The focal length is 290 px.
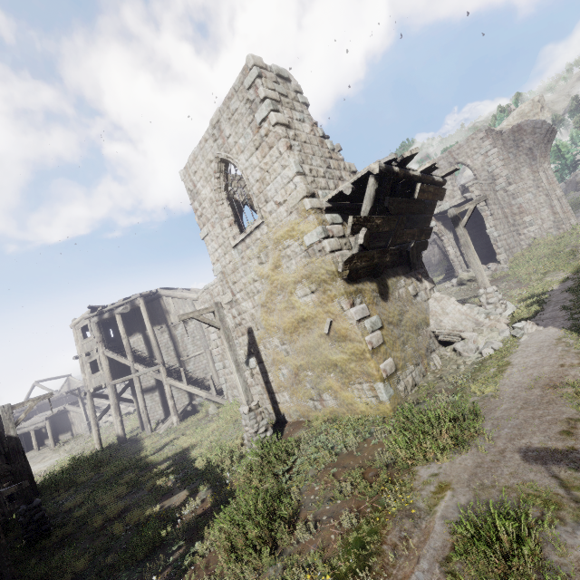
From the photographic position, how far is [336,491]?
5621 mm

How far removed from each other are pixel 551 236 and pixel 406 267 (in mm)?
20375

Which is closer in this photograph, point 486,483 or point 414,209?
point 486,483

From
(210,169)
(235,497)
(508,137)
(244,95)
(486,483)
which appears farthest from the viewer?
(508,137)

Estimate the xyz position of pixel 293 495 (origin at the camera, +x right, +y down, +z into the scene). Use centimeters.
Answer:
(7, 450, 636)

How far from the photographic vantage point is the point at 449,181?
27.0 m

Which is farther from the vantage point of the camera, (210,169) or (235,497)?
(210,169)

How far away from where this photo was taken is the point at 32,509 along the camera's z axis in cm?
1011

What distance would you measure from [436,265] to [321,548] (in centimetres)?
5859

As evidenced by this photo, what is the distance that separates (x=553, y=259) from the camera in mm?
16062

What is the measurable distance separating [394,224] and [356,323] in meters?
3.45

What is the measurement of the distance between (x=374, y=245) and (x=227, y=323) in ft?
17.9

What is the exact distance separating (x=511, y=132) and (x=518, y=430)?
90.0 ft

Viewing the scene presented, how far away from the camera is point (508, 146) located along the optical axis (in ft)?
77.6

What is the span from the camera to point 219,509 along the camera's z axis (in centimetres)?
762

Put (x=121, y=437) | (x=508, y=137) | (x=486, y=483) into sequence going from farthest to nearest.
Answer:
(x=508, y=137), (x=121, y=437), (x=486, y=483)

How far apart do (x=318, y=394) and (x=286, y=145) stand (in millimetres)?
7817

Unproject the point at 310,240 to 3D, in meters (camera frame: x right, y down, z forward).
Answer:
(0.60, -1.44, 8.48)

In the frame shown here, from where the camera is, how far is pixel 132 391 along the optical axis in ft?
77.8

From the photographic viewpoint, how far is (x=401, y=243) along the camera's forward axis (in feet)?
32.6

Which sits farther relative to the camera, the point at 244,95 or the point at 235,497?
the point at 244,95

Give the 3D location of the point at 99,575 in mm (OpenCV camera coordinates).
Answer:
(-4278, 6412, 6504)

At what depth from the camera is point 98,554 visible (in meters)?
7.63
